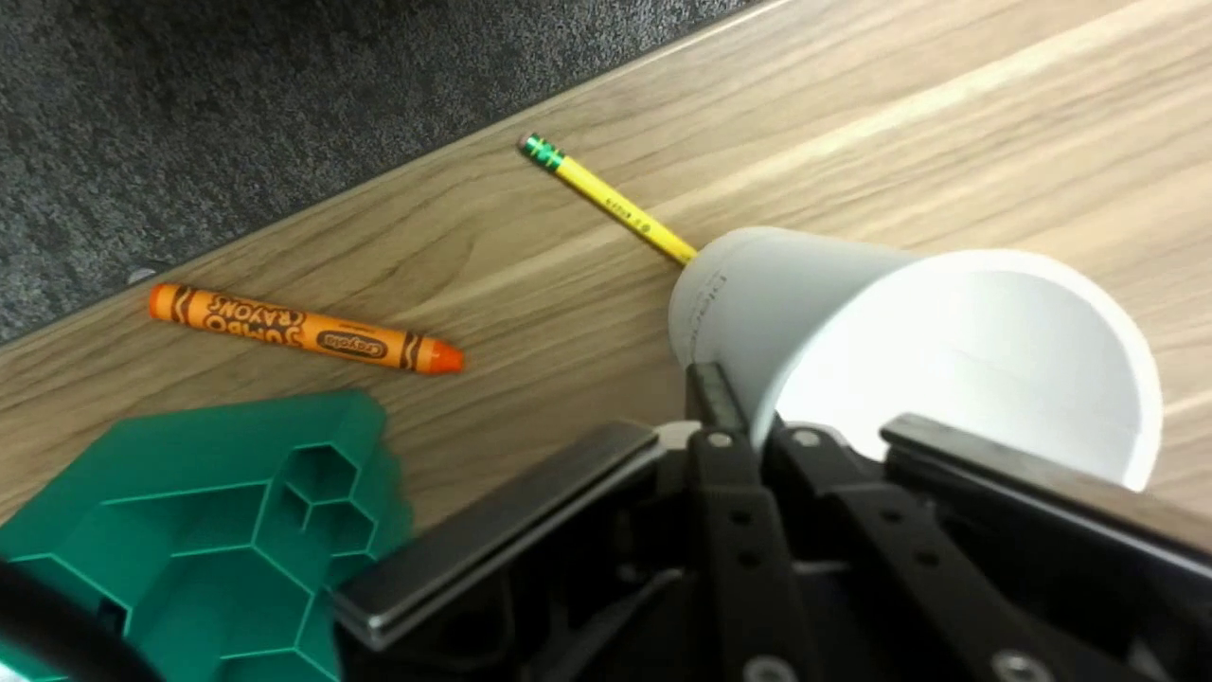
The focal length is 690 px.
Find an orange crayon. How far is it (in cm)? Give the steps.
Location: (212, 311)
Opposite edges: (149, 298), (462, 364)
Size in pixels = sqrt((462 - 149)^2 + (364 - 298)^2) = 320 px
Real size ≈ 12.0 cm
Distance = focal length * real size / size in pixels = 690 * 12.0 / 320 = 25.9 cm
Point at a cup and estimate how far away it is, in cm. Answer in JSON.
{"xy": [1042, 366], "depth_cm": 17.3}
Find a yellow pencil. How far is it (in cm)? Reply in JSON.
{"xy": [536, 148], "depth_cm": 26.3}
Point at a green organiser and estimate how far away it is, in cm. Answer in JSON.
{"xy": [224, 508], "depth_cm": 26.0}
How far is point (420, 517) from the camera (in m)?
0.335
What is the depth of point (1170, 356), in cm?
32.5
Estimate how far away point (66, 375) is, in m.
0.298
